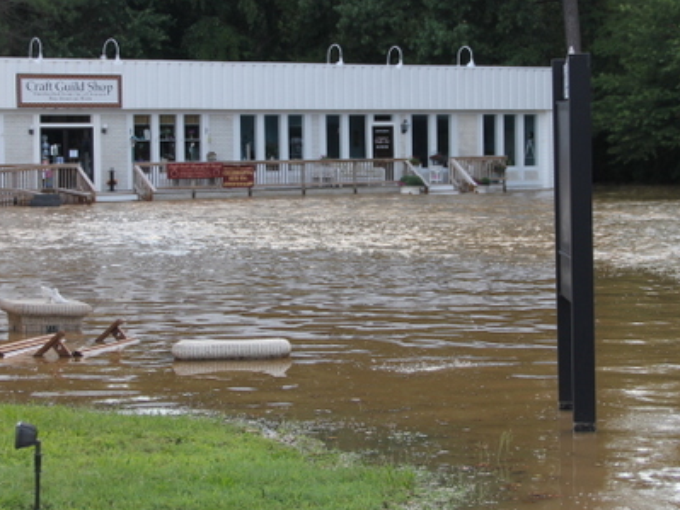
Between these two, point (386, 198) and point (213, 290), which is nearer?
point (213, 290)

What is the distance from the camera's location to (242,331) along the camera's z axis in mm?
15036

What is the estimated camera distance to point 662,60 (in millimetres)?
56275

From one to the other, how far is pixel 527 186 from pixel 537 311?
3690cm

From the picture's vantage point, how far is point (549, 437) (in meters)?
9.64

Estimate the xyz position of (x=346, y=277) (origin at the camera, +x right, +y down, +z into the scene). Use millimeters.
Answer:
(97, 308, 20379)

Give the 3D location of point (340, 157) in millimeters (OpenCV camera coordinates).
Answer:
(0, -3383, 50557)

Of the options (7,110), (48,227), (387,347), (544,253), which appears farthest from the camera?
(7,110)

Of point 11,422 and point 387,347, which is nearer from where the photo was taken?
point 11,422

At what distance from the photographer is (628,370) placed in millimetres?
12304

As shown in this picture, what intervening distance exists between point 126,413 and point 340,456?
6.56 feet

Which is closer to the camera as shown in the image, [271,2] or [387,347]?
[387,347]

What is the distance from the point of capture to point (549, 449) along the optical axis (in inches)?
366

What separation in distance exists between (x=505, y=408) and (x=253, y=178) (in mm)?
36387

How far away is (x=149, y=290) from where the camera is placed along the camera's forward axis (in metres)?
18.9

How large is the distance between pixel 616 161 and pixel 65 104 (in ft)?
81.8

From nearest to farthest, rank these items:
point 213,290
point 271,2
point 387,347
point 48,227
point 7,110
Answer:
1. point 387,347
2. point 213,290
3. point 48,227
4. point 7,110
5. point 271,2

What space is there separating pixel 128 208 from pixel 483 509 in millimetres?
32105

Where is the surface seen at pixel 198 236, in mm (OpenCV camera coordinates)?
(-2744, -367, 28345)

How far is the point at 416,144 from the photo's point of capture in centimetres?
5204

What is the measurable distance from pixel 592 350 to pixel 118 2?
2265 inches

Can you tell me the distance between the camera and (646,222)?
3201 centimetres

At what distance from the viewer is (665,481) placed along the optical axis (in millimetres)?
8361
